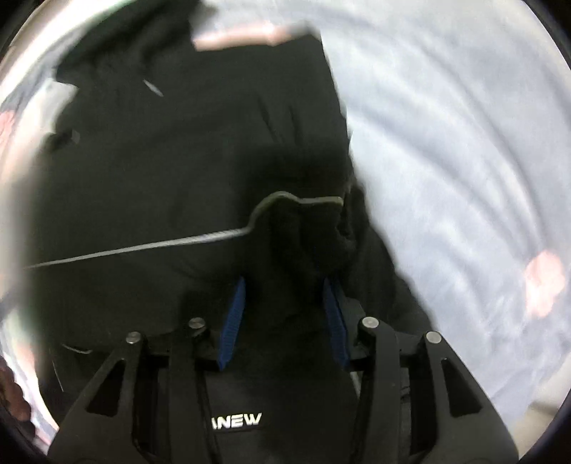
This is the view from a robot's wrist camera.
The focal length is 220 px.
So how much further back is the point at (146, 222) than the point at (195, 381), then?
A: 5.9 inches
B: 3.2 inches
B: 3.2 inches
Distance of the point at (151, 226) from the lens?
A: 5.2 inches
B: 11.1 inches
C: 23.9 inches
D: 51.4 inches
A: 5.2 inches
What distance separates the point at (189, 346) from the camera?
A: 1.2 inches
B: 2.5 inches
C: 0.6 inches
B: 2.5 inches
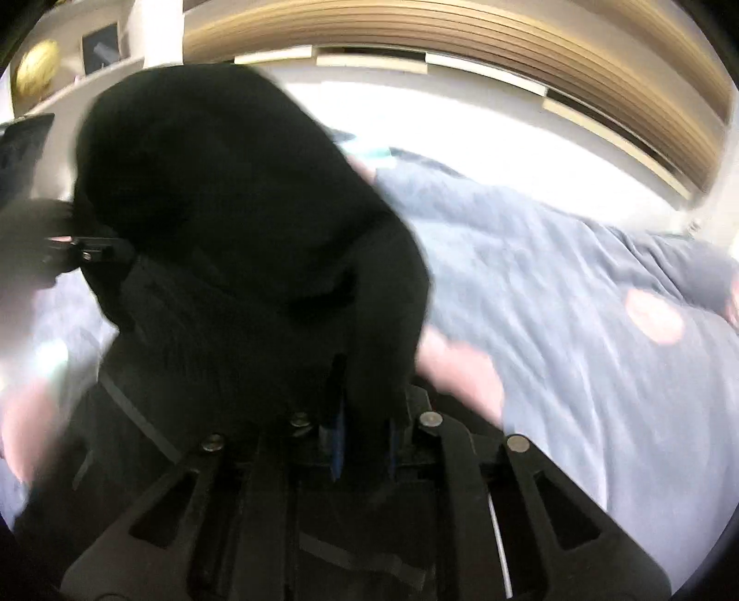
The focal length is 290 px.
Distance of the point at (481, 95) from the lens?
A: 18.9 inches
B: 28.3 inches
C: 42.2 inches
A: 18.9 inches
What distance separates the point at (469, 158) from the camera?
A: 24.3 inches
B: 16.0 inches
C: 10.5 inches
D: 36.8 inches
A: 24.3 inches
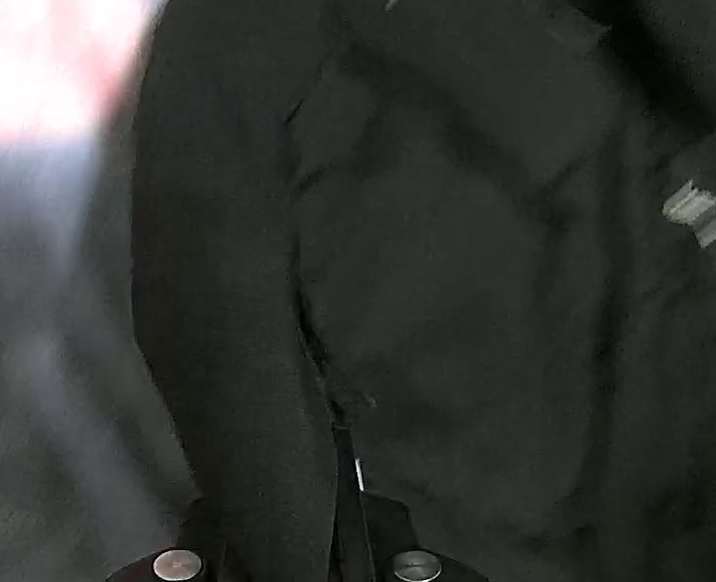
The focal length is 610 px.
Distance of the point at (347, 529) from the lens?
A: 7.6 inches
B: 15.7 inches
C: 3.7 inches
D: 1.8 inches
C: 3.7 inches
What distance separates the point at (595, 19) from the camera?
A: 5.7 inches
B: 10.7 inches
B: 10.7 inches
